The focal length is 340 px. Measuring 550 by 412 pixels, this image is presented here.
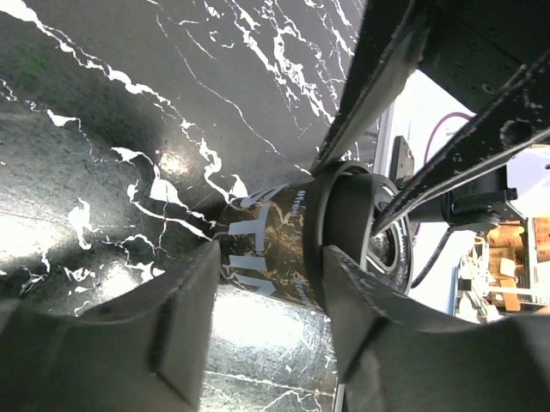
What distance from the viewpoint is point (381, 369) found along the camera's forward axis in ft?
0.230

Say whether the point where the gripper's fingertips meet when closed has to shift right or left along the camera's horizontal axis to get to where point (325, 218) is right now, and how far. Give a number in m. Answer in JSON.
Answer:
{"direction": "right", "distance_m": 0.025}

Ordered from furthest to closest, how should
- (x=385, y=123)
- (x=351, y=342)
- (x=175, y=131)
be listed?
1. (x=385, y=123)
2. (x=175, y=131)
3. (x=351, y=342)

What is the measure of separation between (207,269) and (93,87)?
0.117 metres

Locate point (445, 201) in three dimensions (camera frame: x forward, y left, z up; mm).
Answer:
(428, -218, 10)

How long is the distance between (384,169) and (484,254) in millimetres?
3589

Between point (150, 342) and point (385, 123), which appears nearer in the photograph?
point (150, 342)

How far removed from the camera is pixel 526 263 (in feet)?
10.541

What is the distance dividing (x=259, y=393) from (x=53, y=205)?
0.193m

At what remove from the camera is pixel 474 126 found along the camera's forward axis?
0.117 m

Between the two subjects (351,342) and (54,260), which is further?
(54,260)

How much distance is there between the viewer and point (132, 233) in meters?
0.179

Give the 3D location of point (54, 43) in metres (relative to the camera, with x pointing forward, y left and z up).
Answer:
(0.154, 0.103, 0.077)

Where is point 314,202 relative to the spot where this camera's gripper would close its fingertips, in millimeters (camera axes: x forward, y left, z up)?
(12, -20, 23)

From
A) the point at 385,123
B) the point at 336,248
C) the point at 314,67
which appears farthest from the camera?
the point at 385,123

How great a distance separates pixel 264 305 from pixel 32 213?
0.166 m

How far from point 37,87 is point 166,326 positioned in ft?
0.448

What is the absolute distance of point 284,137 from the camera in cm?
29.0

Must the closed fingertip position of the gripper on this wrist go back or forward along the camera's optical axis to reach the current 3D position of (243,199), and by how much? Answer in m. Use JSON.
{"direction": "forward", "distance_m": 0.074}

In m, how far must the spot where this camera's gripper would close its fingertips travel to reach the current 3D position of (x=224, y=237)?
0.067

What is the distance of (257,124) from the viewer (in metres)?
0.263

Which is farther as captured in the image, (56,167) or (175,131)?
(175,131)

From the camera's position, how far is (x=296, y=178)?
0.983 feet

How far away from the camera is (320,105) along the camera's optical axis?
1.117 ft

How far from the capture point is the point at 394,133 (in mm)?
504

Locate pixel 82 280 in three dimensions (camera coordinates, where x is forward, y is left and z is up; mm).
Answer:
(158, 92, -34)

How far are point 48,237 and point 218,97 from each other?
5.44 inches
